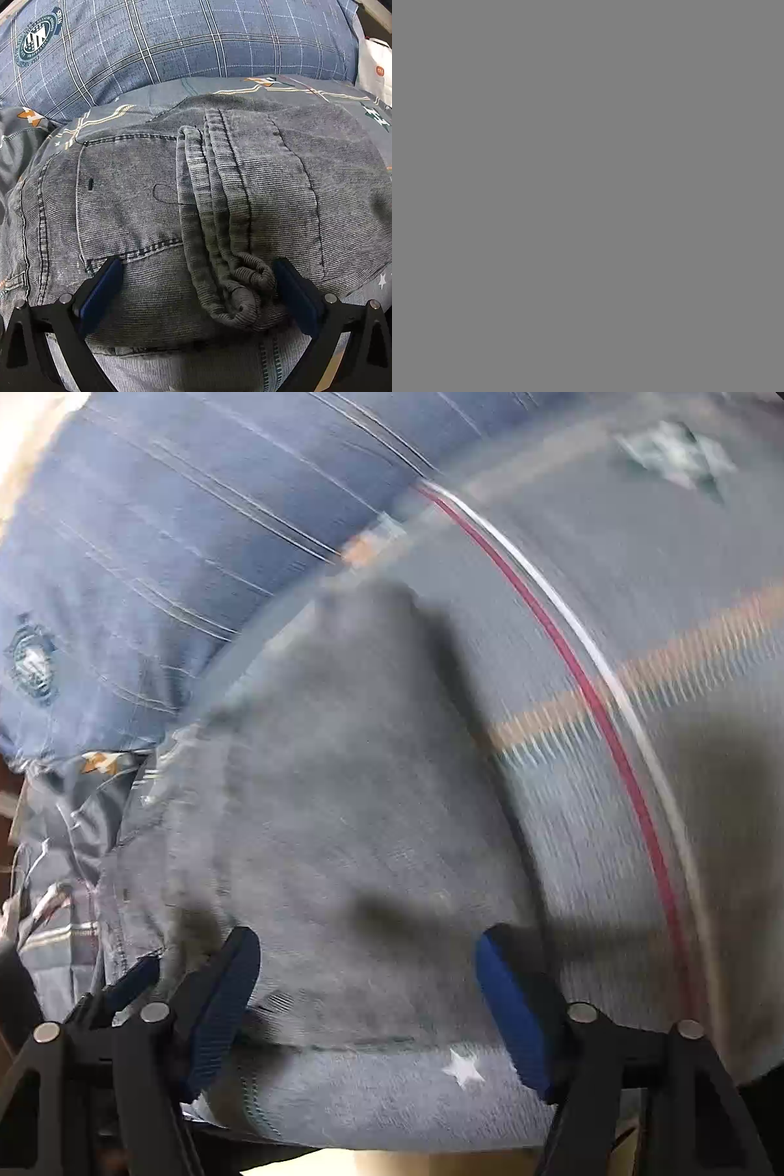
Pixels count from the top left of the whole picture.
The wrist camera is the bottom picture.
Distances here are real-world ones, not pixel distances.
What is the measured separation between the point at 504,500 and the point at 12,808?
37.67 inches

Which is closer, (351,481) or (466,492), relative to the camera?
(466,492)

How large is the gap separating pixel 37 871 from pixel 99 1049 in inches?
24.54

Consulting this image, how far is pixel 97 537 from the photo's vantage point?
313mm

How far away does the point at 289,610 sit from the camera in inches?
13.93

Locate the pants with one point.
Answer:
[344,811]

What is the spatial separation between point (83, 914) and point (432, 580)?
58.1 cm

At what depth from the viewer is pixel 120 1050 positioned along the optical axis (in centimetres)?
5.0

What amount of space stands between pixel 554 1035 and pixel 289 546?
47.7 centimetres

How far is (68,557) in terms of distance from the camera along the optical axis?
31.4 centimetres

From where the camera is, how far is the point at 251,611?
0.444 metres

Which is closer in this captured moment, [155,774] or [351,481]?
[351,481]

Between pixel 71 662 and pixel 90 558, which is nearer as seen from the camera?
pixel 90 558

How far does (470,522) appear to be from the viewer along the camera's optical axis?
8.68 inches

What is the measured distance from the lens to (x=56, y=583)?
1.108 ft

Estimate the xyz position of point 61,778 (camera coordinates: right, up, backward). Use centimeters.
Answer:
(-55.1, 2.5, -51.0)

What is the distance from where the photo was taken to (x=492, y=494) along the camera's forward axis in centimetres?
21.6

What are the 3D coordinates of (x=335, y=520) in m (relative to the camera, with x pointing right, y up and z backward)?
(-0.055, 0.292, -0.371)
